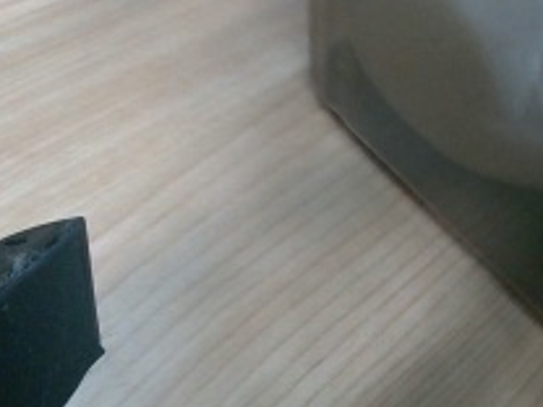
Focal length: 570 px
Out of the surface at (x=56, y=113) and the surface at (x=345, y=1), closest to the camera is the surface at (x=345, y=1).
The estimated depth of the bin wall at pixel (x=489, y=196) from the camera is 5.5 inches.
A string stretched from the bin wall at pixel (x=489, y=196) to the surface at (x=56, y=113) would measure 5.1 inches.
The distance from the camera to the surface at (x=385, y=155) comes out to 6.6 inches.
